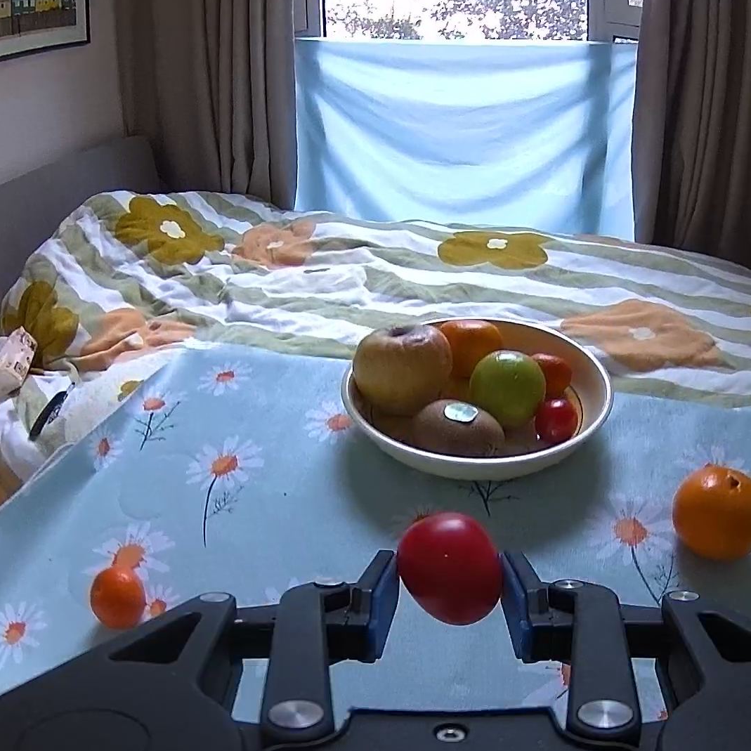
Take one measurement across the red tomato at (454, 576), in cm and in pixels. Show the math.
Physical size ≈ 3.2 cm
Edge pixels: (423, 518), (478, 619)
Apparent size = √((478 - 423)² + (619 - 518)²) = 115 px
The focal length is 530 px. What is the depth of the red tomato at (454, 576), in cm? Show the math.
Depth = focal length · physical size / apparent size = 530 · 3.2 / 115 = 14.7 cm
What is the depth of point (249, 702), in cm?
22.0
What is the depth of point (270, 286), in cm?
108.1
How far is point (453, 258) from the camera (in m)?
1.156
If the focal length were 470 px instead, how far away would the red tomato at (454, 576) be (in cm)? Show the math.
Depth = focal length · physical size / apparent size = 470 · 3.2 / 115 = 13.1 cm
